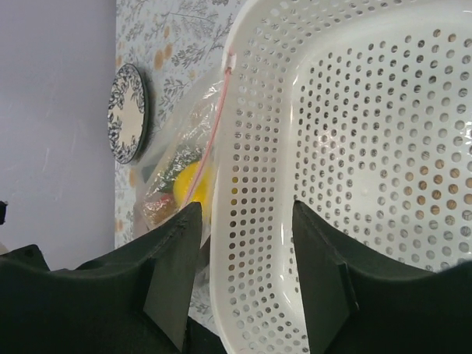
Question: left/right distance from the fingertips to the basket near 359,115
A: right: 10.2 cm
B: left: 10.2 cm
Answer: A

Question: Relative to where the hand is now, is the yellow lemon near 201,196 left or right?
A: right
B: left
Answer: B

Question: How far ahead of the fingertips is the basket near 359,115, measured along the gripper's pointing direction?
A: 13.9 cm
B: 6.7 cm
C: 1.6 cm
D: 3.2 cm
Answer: A

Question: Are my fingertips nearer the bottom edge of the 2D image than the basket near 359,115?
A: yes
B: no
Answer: A

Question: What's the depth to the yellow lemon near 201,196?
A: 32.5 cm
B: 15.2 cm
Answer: A

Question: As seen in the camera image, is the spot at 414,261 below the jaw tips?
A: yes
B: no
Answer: A

